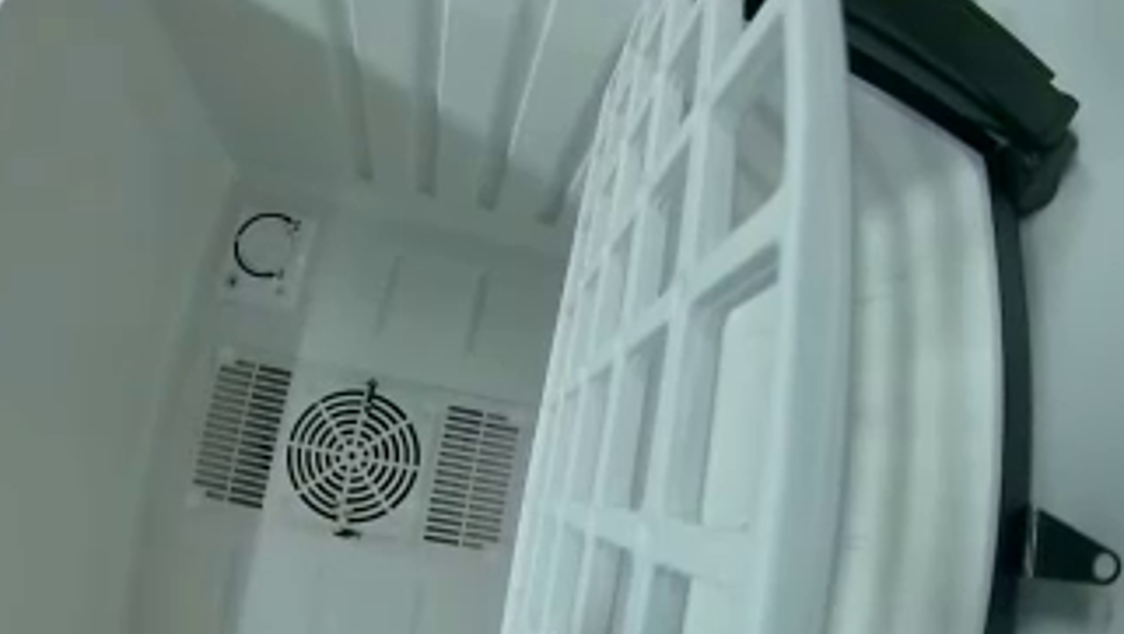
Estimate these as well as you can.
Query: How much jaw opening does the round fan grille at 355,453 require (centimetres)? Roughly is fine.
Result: 8 centimetres
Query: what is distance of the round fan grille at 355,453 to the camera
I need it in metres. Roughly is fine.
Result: 0.32 metres
